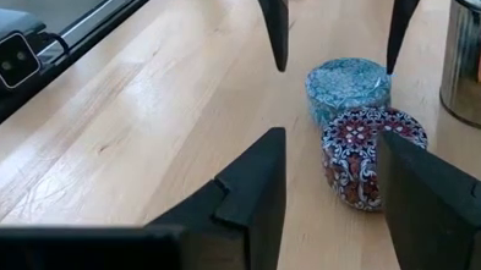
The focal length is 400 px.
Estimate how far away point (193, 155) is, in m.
0.294
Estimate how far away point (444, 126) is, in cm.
29.3
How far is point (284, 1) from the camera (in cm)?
27.5
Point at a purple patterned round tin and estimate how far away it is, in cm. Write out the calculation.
Location: (350, 136)
Opposite edges: (335, 191), (396, 110)
Size in the image = sqrt((396 - 335)^2 + (191 - 110)^2) = 101 px
Physical size: about 6.2 cm
Depth = focal length * physical size / size in the image = 400 * 6.2 / 101 = 24.6 cm
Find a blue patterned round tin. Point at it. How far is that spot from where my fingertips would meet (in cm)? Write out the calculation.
Where the fingertips would meet: at (339, 149), depth: about 10.9 cm
Blue patterned round tin: at (346, 83), depth: about 28.4 cm
Ahead = object depth - fingertip depth = 28.4 - 10.9 = 17.5 cm
Right of the fingertips: about 2.2 cm
Down from the fingertips: about -1.7 cm
Total distance = sqrt(ahead^2 + right^2 + down^2) = sqrt(17.5^2 + 2.2^2 + (-1.7)^2) = 17.7 cm
